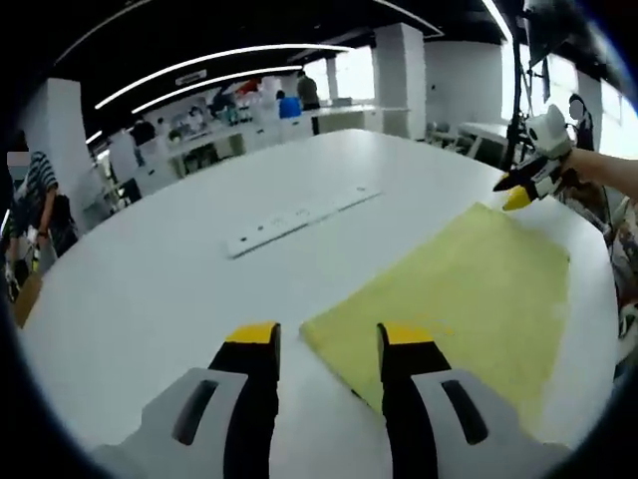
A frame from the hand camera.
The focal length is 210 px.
Estimate the true distance between the spot at 431,296 and the spot at 273,267. A rough figure will do. Spell it out.
Answer:
One hundred eighty-five millimetres.
In three-dimensional space, how far apart are the spot at 434,324 and the spot at 360,72? A rough figure will do. Spell it out.
Answer:
Six thousand eighteen millimetres.
What's the straight distance from the spot at 280,78 over to the spot at 277,167? A rough figure will do. Spell it out.
Answer:
Six thousand seven hundred sixty-three millimetres.
Can you tell how far the spot at 273,267 is from the camera? A rough figure will do. Spell it out.
Answer:
Two hundred fifty-four millimetres.
Distance from camera to the spot at 337,80 minus distance to the spot at 431,296: what is it? A rough figure will do. Spell it out.
Answer:
Four thousand seven hundred fifty-eight millimetres.
How far back from the lens is the spot at 277,167? A rough figure will do. Spell it out.
Answer:
Five hundred seventy-one millimetres.
How far away from the viewer does the spot at 280,78 sit? A rough figure will do. Spell it out.
Answer:
Five thousand one hundred ninety-eight millimetres.
